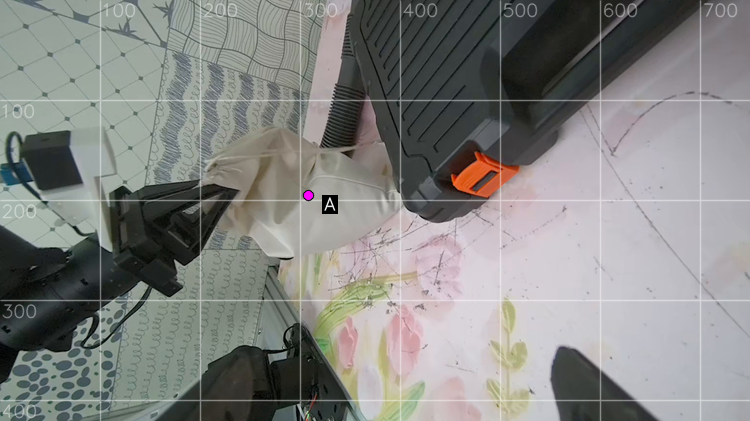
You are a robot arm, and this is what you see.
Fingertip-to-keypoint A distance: 293 millimeters.
